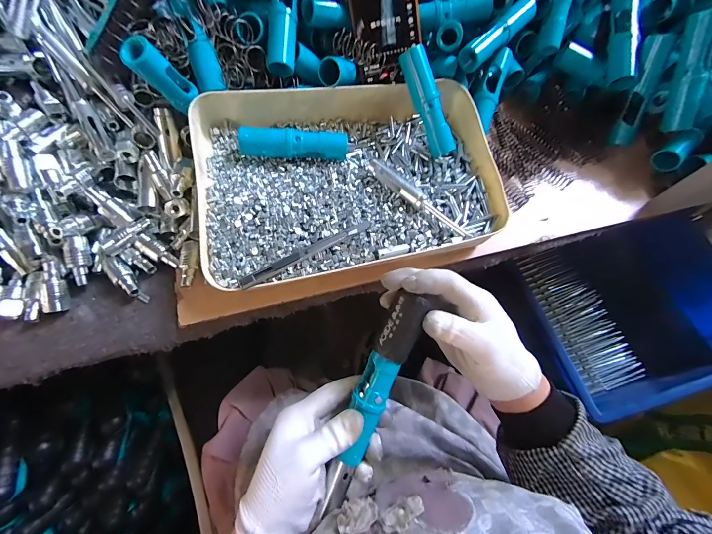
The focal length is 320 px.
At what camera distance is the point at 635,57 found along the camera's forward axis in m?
0.386

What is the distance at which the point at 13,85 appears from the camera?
372 mm

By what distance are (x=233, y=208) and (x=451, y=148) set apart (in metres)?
0.264

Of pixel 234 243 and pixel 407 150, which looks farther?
pixel 407 150

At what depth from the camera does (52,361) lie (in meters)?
0.326

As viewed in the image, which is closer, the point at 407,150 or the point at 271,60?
the point at 271,60

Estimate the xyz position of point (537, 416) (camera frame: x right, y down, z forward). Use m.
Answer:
(0.183, 0.151, 0.322)

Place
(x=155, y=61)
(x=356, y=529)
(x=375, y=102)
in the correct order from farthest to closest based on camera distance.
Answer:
(x=375, y=102) > (x=155, y=61) > (x=356, y=529)

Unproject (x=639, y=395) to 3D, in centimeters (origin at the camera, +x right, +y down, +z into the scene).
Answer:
(45.8, 20.7, 51.6)

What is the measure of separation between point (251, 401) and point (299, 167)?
1.116ft

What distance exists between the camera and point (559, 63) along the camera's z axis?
0.448 metres

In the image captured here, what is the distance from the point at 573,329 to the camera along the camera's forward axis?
0.589 metres

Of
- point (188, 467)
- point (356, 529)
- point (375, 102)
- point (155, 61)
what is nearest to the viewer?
point (356, 529)

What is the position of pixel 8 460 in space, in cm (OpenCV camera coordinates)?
(-44.7, 24.8, 40.9)

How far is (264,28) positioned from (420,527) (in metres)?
0.485

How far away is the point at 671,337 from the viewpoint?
599 mm

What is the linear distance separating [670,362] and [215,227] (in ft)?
2.725

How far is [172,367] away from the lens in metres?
0.547

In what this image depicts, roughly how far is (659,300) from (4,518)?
3.758 ft

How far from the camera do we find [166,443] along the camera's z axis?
53.5 cm

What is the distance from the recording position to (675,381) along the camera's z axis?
504mm

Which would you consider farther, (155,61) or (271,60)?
(271,60)

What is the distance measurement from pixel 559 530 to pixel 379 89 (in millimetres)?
448
